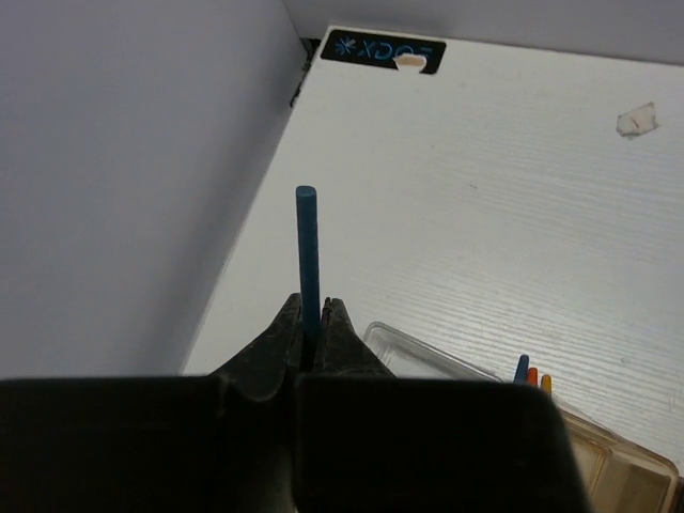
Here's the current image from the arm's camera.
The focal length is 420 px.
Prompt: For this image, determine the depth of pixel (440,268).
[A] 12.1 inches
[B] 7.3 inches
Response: [A] 12.1 inches

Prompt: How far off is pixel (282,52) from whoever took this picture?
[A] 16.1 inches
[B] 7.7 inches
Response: [A] 16.1 inches

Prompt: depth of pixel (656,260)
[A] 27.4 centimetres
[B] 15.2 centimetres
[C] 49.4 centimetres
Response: [A] 27.4 centimetres

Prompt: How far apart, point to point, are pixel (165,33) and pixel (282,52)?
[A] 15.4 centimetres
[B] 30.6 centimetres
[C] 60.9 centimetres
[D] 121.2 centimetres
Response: [A] 15.4 centimetres

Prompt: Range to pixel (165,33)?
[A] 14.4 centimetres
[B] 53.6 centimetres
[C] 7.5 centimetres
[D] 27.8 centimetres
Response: [D] 27.8 centimetres

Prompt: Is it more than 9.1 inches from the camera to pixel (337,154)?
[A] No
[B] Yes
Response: [B] Yes

